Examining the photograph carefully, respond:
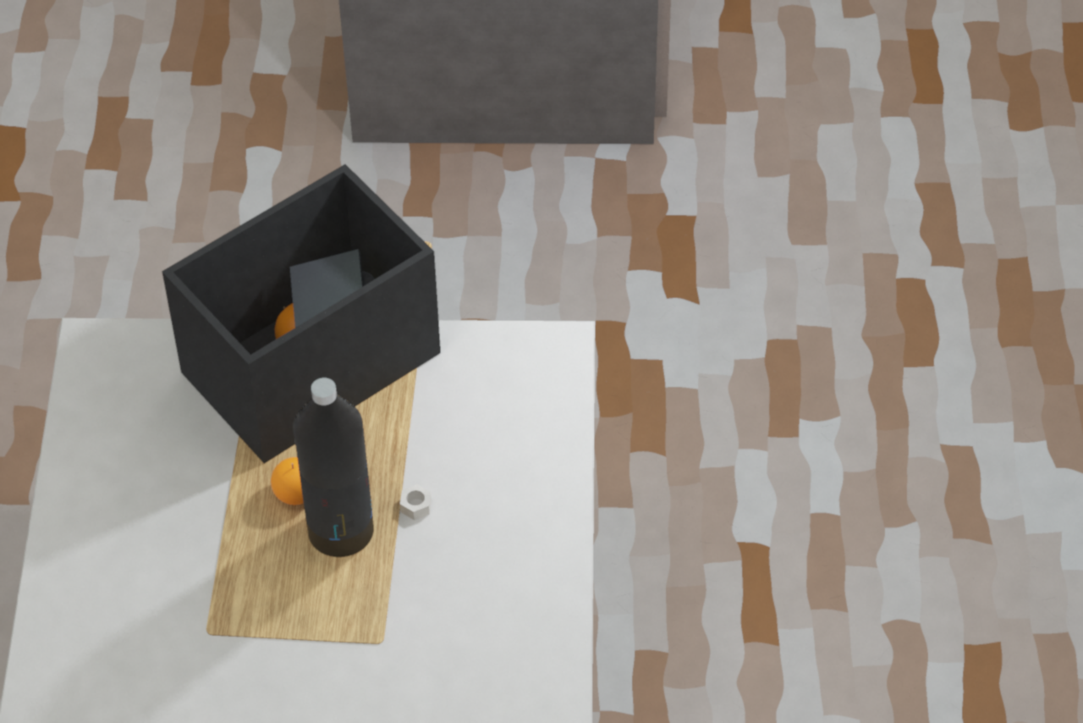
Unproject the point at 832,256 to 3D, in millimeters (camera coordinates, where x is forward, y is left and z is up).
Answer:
(4849, -515, 186)

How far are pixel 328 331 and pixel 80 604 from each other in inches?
18.84

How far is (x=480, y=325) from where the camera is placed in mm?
3837

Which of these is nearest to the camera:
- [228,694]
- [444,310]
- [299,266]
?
[228,694]

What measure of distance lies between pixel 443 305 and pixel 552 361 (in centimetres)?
101.7

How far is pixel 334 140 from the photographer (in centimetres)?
503.0

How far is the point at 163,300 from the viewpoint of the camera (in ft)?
15.763

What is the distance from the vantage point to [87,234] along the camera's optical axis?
4.898 meters

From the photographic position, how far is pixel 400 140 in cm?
501.4

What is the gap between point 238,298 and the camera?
12.289ft

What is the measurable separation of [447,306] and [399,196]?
0.271 metres

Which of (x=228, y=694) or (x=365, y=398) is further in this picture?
(x=365, y=398)

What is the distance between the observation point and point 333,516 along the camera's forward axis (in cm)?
352.2

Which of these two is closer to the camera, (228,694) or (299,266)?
(228,694)

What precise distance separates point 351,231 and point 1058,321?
1.500m

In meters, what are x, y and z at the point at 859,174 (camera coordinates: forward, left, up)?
(4.965, -0.576, 0.338)

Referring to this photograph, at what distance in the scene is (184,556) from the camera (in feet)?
11.827
